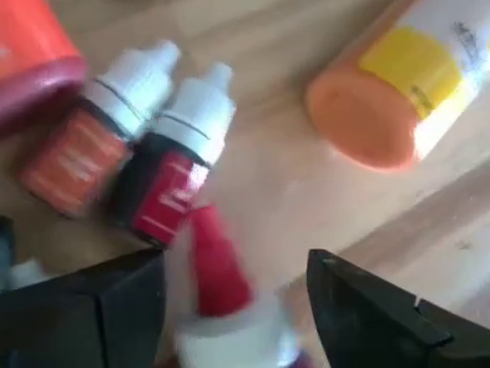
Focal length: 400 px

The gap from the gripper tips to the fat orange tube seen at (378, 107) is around 5 centimeters.
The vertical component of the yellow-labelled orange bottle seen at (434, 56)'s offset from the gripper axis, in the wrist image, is 5 centimeters up.
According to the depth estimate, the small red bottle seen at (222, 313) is 9 centimeters from the camera.
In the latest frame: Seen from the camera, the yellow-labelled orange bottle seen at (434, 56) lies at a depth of 9 centimeters.
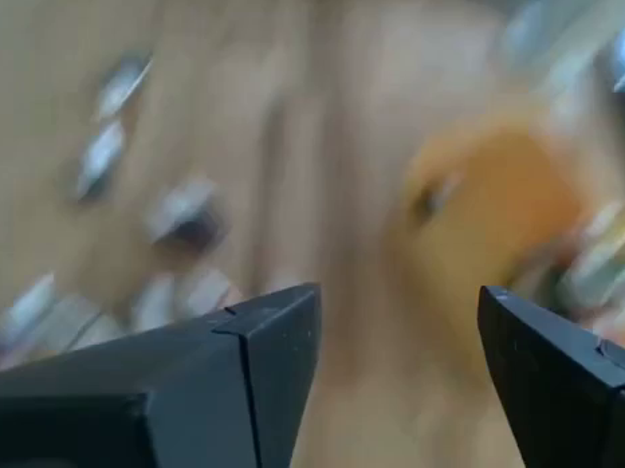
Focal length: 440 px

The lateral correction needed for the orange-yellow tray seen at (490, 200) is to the right.
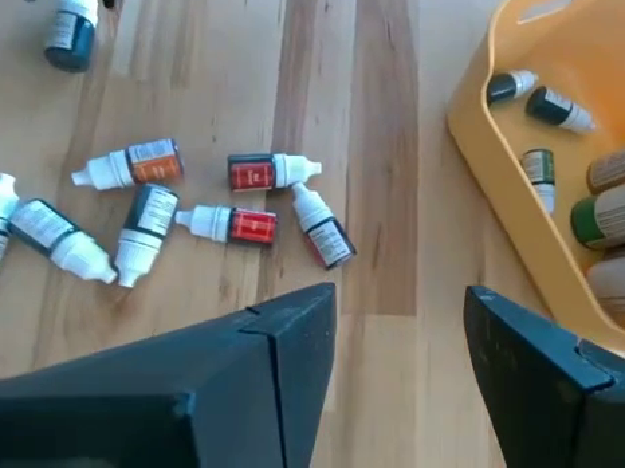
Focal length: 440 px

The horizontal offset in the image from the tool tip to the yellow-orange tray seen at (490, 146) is 6 centimeters to the right.
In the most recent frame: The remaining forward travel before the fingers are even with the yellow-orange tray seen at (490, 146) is 14 centimeters.
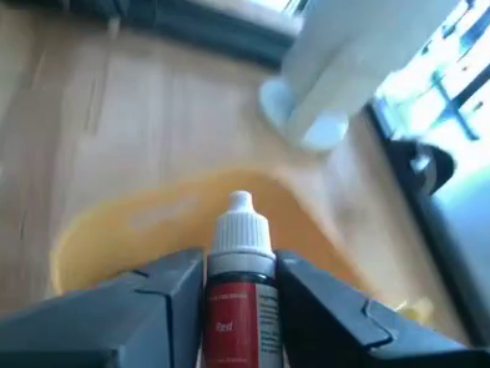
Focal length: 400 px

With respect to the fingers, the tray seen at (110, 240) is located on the left.
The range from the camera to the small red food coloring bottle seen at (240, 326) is 9 centimeters.
